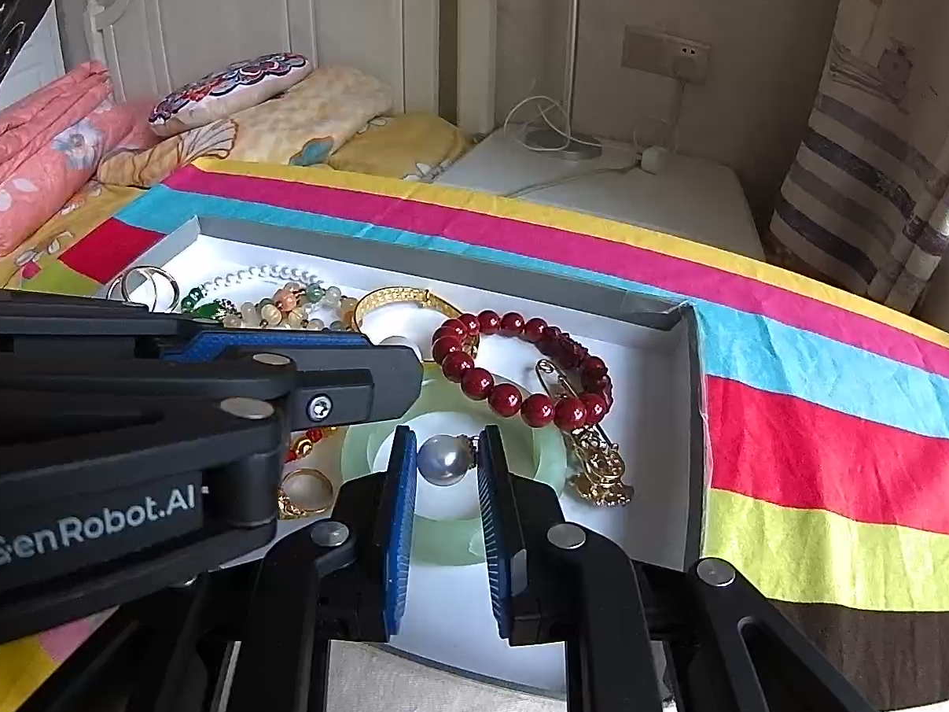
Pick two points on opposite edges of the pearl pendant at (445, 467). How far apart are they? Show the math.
Physical size ~ 1.3 cm
Endpoints: (445, 434), (445, 486)
Size in the image = 486 - 434 = 52 px
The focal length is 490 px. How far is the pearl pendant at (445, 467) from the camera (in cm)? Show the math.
Depth = focal length * physical size / size in the image = 490 * 1.3 / 52 = 12.2 cm
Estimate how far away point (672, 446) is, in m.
0.17
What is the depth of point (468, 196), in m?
0.35
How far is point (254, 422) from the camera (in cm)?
5.4
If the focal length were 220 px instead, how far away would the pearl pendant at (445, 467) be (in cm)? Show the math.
Depth = focal length * physical size / size in the image = 220 * 1.3 / 52 = 5.5 cm
